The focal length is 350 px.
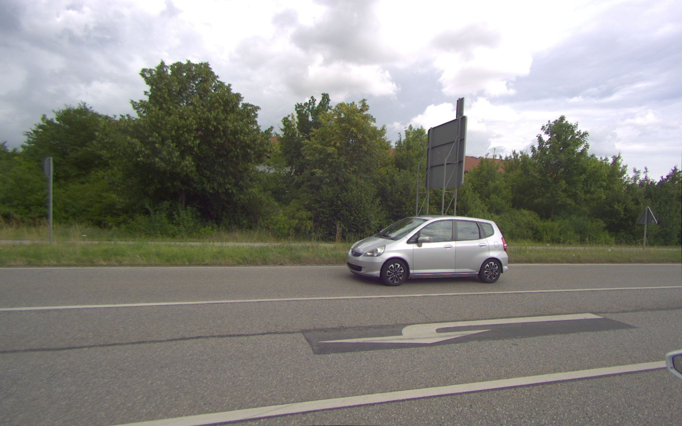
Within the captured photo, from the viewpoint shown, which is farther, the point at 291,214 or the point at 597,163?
the point at 597,163

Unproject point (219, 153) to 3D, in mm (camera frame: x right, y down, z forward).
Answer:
(-6135, -2981, 17329)

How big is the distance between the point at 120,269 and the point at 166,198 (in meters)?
10.9

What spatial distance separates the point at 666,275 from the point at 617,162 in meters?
22.0

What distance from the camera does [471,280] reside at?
307 inches

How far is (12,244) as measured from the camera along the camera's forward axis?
9417 mm

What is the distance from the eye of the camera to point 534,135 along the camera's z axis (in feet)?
82.1

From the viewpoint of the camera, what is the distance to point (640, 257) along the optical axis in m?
13.6

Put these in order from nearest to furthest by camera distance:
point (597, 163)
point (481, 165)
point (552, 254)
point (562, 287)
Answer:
point (562, 287), point (552, 254), point (481, 165), point (597, 163)

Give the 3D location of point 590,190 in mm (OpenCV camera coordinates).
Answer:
(16909, -1668, 23965)

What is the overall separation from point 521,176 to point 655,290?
1870 centimetres

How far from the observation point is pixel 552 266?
34.4 feet

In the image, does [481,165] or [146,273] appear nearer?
[146,273]

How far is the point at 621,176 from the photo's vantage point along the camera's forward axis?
25.8 meters

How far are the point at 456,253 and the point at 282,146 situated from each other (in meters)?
18.9

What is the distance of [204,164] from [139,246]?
7.82 meters

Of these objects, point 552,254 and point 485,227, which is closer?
point 485,227

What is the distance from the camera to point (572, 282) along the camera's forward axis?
7.96 metres

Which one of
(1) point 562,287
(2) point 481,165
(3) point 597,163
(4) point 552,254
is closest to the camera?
(1) point 562,287

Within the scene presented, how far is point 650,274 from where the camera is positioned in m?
9.62

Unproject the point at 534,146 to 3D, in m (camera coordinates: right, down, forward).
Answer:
(14.34, -5.02, 26.34)

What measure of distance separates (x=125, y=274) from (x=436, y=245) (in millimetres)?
6432

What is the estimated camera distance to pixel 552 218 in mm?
22369
